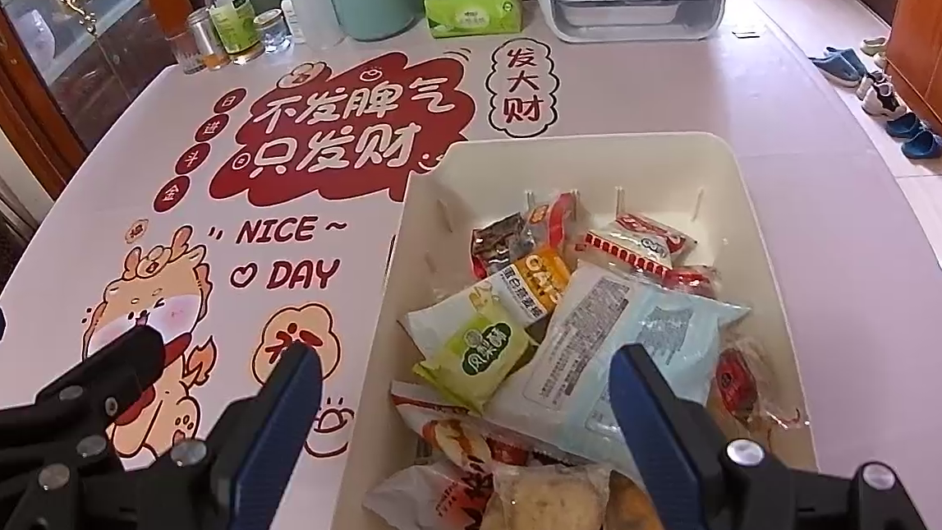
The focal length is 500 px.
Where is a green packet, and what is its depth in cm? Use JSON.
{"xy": [493, 343], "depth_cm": 28.4}
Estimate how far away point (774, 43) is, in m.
0.57
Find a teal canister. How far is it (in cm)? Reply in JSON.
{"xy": [374, 6], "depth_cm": 68.9}
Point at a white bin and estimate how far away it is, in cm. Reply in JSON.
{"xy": [684, 181], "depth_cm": 37.7}
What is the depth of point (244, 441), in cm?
7.9
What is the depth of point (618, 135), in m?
0.36
